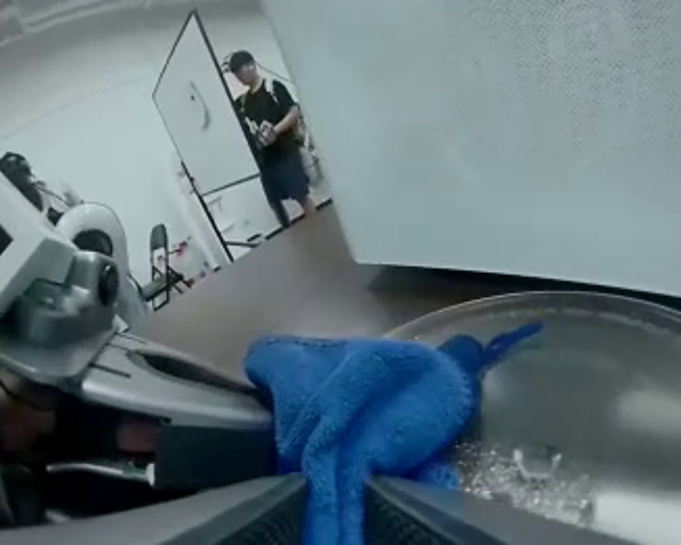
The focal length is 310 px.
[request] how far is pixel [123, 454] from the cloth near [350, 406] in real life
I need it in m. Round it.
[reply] 0.08
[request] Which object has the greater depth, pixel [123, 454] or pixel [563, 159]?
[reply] pixel [563, 159]
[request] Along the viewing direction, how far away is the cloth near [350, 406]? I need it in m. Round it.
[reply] 0.11
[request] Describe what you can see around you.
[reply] My gripper holds a blue cloth next to a round, shiny surface that has a wet or bubbly patch on it. A large pale panel fills the upper right, and grey and white machinery is on the left. In the background, a person in a dark cap, black top and shorts stands by a black-framed white board.
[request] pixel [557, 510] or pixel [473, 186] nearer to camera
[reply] pixel [557, 510]
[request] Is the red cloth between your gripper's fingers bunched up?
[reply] The cloth between my fingers is bunched up, but it is blue, not red.
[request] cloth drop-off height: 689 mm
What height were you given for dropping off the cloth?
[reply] The drop-off height I was given for the cloth is 689 mm.
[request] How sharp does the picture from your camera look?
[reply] Rather soft and slightly blurry
